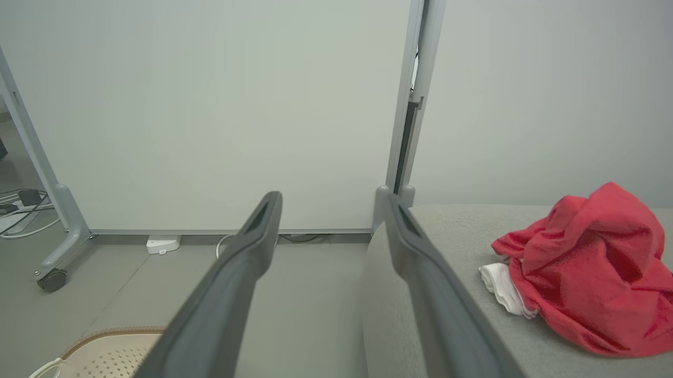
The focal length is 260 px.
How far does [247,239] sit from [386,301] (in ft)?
1.090

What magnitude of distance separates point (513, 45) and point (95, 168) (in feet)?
3.720

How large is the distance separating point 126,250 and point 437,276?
1053 mm

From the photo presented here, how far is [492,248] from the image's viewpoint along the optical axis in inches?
12.77

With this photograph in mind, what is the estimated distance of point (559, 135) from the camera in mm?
705

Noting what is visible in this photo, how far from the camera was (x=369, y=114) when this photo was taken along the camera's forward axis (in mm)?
663

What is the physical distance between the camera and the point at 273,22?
0.554 meters

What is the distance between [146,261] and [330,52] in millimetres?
821

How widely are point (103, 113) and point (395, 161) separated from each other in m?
0.772

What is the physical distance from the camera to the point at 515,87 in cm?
63.7

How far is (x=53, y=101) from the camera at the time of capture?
1.961 ft

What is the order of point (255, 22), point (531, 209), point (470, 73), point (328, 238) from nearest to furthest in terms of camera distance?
point (531, 209) < point (255, 22) < point (470, 73) < point (328, 238)

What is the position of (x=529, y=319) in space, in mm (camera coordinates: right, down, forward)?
(200, 138, 254)

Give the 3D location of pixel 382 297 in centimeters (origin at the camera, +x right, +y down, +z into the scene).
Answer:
(7.0, 16.5, 37.8)

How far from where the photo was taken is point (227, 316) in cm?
6.1

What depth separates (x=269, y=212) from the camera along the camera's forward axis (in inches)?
3.63

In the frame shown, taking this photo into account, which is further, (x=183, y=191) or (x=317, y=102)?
(x=183, y=191)

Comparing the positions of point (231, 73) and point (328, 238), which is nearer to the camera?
point (231, 73)

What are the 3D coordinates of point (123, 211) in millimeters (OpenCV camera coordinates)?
(-644, 76, 761)

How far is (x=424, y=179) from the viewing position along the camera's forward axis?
767 millimetres

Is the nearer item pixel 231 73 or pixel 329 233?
pixel 231 73

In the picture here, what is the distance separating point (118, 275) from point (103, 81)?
0.540 metres

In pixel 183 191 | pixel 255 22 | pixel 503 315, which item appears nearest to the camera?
pixel 503 315
